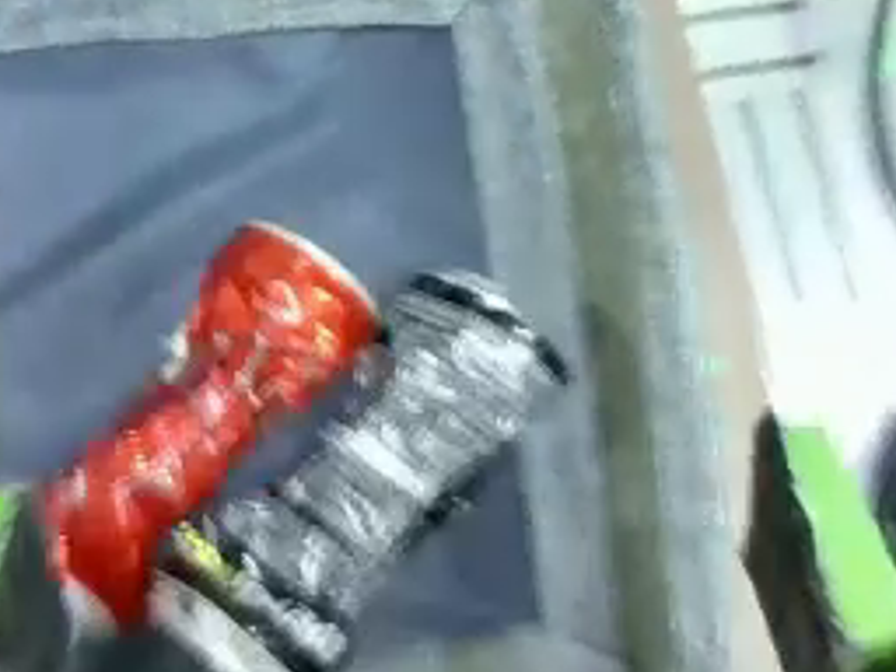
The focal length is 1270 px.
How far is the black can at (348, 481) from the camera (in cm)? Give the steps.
Physical size ≈ 13.1 cm
Edges: (204, 662), (499, 293)
Size in the image = √((499 - 204)² + (662 - 293)²) = 472 px
Distance = focal length · physical size / size in the image = 1270 · 13.1 / 472 = 35.2 cm
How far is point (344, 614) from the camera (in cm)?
32.1
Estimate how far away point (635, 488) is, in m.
0.375
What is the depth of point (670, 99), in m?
0.437
